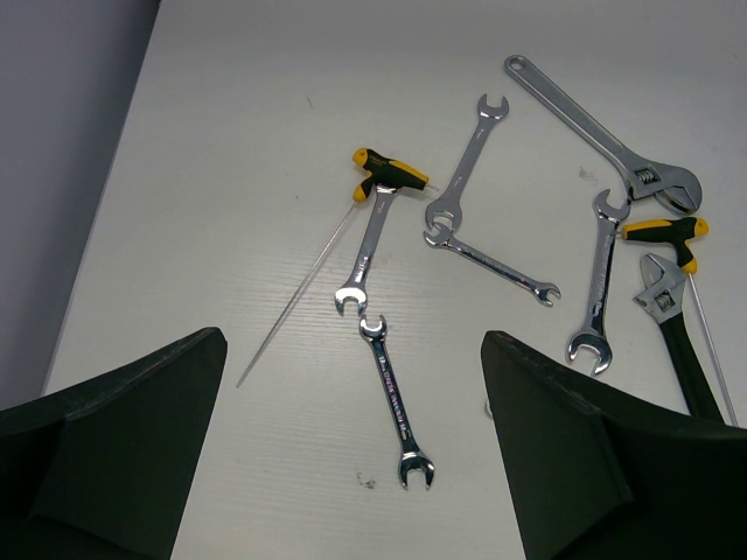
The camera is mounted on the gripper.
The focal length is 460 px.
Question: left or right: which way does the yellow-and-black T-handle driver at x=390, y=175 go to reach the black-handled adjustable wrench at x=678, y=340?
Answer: right

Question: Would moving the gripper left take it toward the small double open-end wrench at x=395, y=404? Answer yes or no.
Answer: no

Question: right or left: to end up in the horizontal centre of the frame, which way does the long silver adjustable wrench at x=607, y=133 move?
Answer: left

